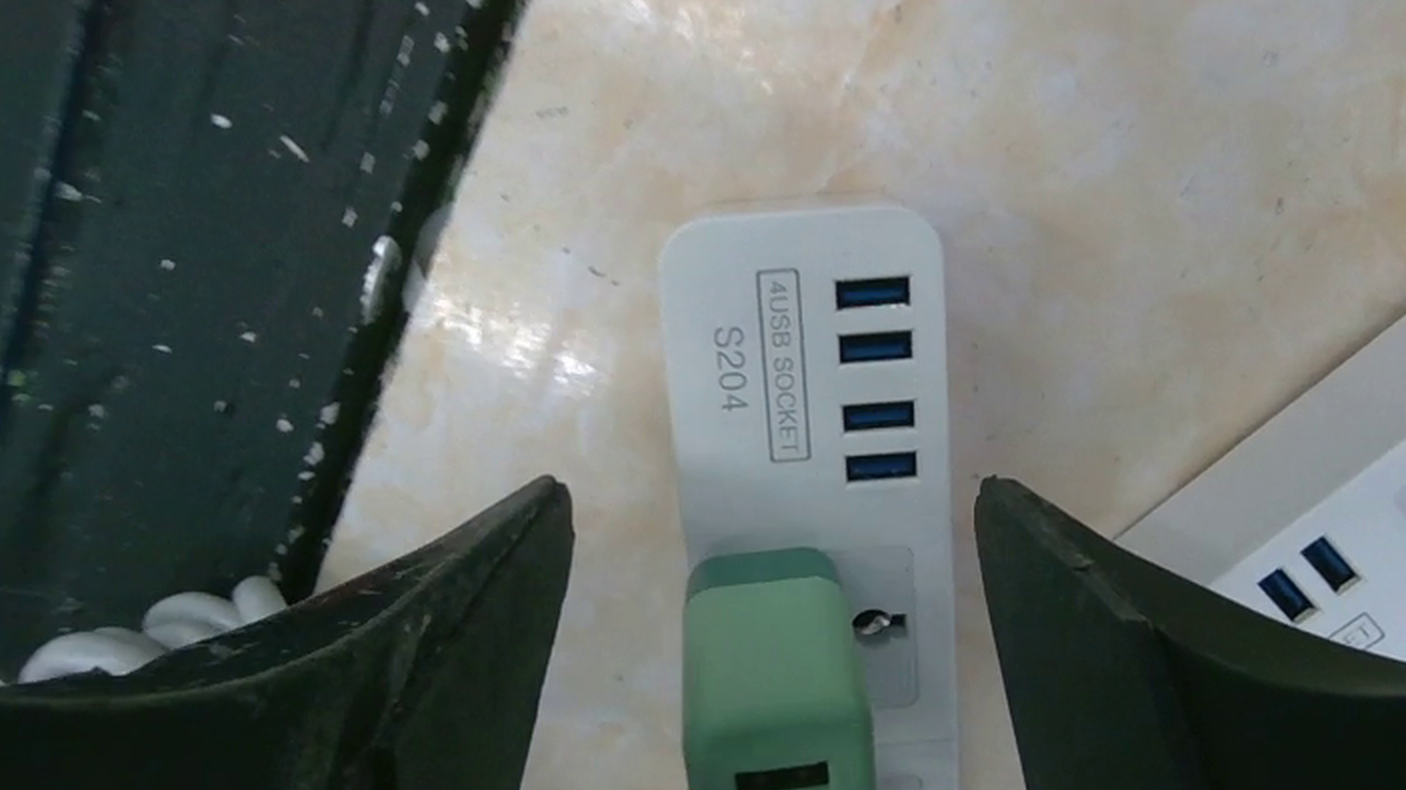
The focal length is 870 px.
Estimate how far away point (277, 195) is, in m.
0.17
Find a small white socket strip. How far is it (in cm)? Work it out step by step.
Location: (805, 363)
Endpoints: (685, 537), (949, 526)
Size in pixels = √((949 - 685)² + (537 - 526)²) = 264 px
Physical size ≈ 4.7 cm
Depth = focal length · physical size / size in pixels = 870 · 4.7 / 264 = 15.5 cm
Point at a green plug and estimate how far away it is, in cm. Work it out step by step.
Location: (779, 713)
Endpoints: (685, 711), (866, 697)
Size in pixels = √((866 - 685)² + (711 - 697)²) = 182 px
Physical size ≈ 2.5 cm
Depth = focal length · physical size / size in pixels = 870 · 2.5 / 182 = 12.0 cm
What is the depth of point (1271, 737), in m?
0.06
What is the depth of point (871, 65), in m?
0.17
